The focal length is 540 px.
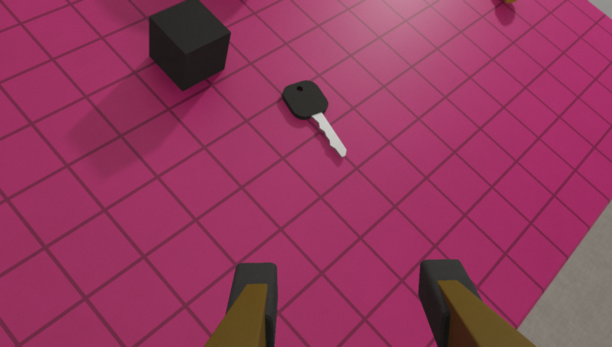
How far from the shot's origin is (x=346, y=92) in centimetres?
32.4

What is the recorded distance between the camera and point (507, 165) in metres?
0.327

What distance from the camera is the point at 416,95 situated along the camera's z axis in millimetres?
338

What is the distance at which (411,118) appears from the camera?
0.327 m

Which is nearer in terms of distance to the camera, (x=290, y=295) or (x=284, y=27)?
(x=290, y=295)

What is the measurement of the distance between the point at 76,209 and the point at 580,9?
40.4 cm

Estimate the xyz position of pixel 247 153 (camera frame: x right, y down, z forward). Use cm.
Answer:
(-3.1, -1.1, 28.5)

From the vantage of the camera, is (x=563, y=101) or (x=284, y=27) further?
(x=563, y=101)

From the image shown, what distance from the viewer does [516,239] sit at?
0.986ft

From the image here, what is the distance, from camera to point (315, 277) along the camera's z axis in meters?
0.259

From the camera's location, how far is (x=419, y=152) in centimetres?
31.5

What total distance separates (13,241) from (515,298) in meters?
0.245

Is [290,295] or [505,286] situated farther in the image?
[505,286]

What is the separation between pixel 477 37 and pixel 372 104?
4.48 inches

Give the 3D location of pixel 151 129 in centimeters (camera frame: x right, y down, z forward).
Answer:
(-8.0, -2.3, 27.8)

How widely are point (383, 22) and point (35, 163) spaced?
0.234 metres

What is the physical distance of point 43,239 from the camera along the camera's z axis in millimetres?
236
